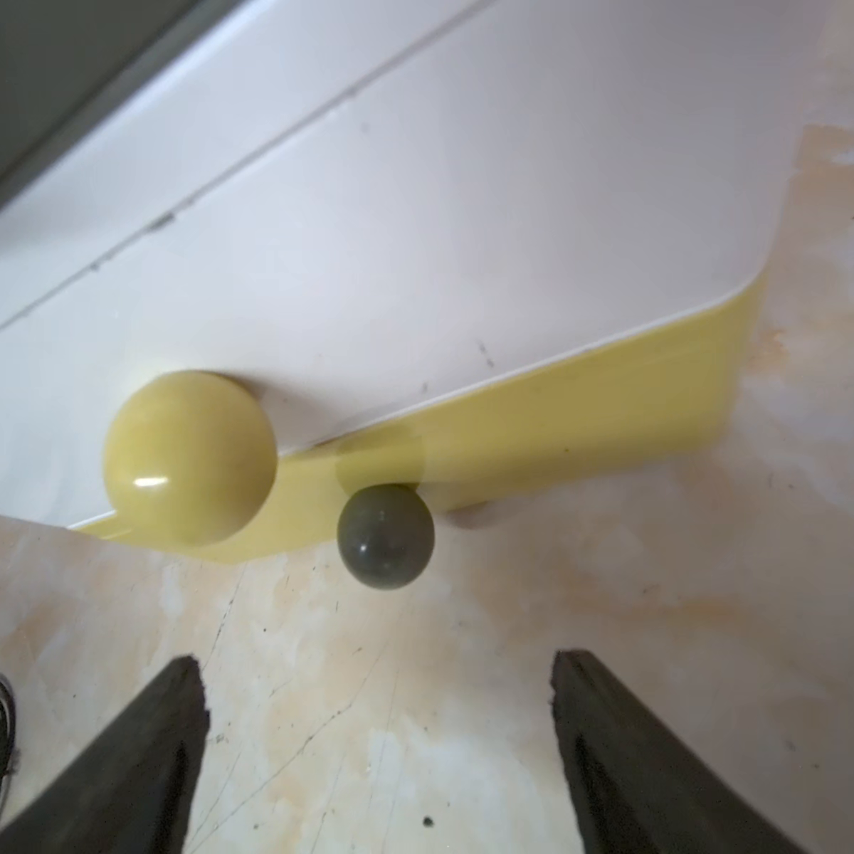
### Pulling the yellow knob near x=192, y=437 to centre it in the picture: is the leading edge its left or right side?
right

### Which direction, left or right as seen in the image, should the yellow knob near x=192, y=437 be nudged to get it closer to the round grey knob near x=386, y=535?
right

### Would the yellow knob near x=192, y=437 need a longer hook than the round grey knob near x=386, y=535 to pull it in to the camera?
no

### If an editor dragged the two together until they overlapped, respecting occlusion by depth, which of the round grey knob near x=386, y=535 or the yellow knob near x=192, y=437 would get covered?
the round grey knob

